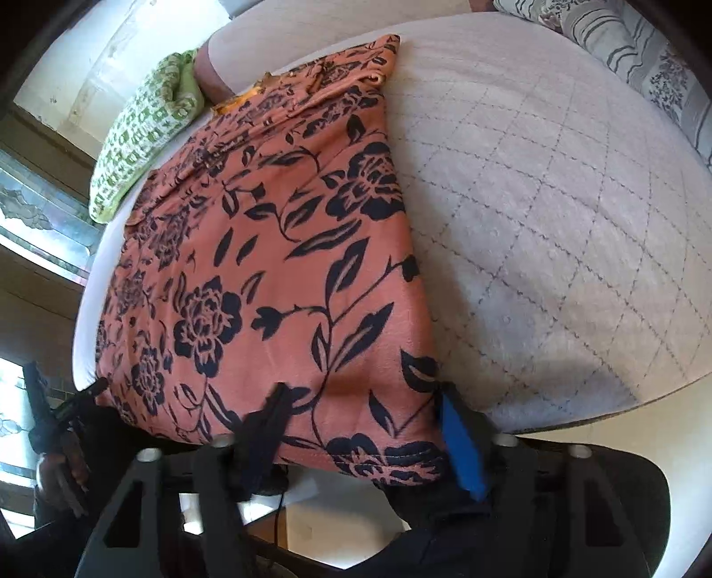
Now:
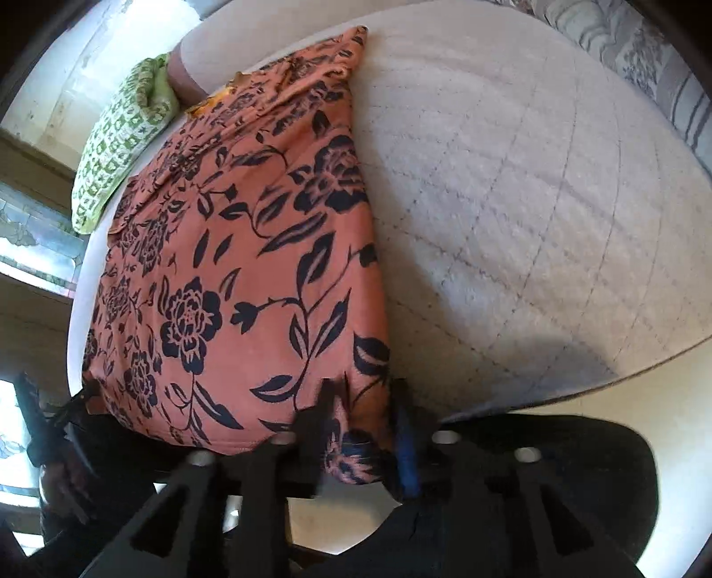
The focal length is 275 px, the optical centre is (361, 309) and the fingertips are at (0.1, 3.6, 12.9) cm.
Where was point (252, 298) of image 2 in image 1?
[277, 303]
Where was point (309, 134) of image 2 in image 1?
[343, 139]
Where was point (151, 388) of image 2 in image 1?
[158, 386]
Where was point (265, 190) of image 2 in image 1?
[295, 192]
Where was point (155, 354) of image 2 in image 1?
[166, 352]
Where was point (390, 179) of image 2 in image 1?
[428, 191]
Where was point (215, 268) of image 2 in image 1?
[237, 268]
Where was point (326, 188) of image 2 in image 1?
[362, 195]
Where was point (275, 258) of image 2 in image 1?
[303, 263]
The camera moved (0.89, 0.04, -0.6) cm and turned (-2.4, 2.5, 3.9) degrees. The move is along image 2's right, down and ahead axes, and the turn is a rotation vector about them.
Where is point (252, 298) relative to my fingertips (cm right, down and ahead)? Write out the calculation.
Match in image 1: (277, 303)
Lens distortion: too large to triangulate
Estimated depth ≈ 13.5 cm
Right of the camera ≈ -5.7 cm
Down from the camera ≈ -0.5 cm
From the fingertips = (right, down, depth) - fingertips = (-5.7, -0.5, 13.5) - (0.1, 3.6, 12.9) = (-5.8, -4.1, 0.6) cm
If I closed now, would that point be between the fingertips? no
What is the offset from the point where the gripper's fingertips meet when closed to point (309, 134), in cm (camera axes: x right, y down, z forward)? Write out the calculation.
Match in image 1: (343, 139)
Lens distortion: too large to triangulate
Estimated depth ≈ 16.0 cm
Right of the camera ≈ -3.7 cm
Down from the camera ≈ -12.1 cm
From the fingertips = (right, down, depth) - fingertips = (-3.7, -12.1, 16.0) - (0.1, 3.6, 12.9) = (-3.8, -15.7, 3.1) cm
If I closed now, would that point be between the fingertips? no
